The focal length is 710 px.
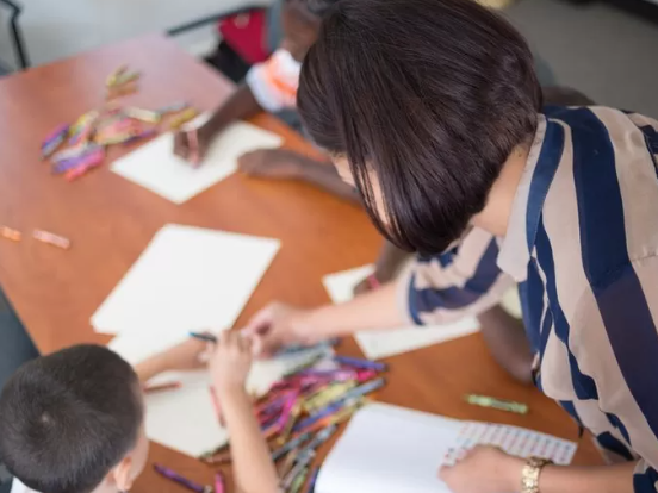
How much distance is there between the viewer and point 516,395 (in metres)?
1.16

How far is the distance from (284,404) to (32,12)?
109 inches

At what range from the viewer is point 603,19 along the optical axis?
4.13 metres

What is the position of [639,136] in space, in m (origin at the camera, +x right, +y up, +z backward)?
(0.35, 0.12, -0.81)

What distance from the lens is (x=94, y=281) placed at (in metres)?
1.42

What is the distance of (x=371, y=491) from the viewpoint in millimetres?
1038

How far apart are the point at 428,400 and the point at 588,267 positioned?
0.52 metres

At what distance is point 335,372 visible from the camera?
1.21 metres

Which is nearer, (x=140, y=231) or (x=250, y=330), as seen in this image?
(x=250, y=330)

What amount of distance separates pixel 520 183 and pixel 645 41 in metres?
3.58

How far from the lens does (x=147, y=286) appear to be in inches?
55.5

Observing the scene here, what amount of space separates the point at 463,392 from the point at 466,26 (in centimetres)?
65

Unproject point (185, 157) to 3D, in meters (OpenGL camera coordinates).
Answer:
(-0.35, 0.22, -1.74)

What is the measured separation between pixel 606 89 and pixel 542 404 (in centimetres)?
274

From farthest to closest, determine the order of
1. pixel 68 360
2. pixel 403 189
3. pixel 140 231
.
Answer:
pixel 140 231 → pixel 68 360 → pixel 403 189

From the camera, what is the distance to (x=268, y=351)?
4.12ft

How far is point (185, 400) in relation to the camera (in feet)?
3.95

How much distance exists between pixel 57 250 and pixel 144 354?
0.38 meters

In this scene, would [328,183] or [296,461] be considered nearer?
[296,461]

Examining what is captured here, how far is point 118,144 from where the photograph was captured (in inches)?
71.8

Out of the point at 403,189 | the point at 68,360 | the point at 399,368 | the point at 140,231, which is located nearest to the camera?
the point at 403,189

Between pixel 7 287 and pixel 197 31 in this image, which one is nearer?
pixel 7 287

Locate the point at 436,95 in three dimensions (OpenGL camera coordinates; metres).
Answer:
(0.10, 0.15, -0.69)
